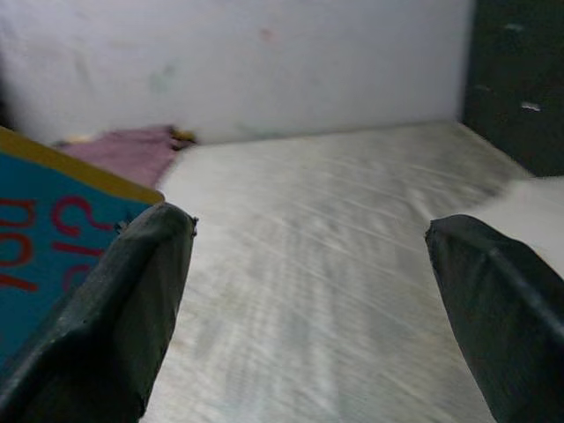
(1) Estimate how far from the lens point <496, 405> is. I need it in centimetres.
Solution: ~7.4 centimetres
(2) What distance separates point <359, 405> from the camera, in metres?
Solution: ~0.487 metres
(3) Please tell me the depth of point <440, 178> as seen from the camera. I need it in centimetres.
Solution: ~99.9 centimetres
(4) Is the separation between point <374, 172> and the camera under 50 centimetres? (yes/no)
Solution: No
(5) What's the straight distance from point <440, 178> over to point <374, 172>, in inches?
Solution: ~7.1 inches
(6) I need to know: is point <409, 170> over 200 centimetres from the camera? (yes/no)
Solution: No
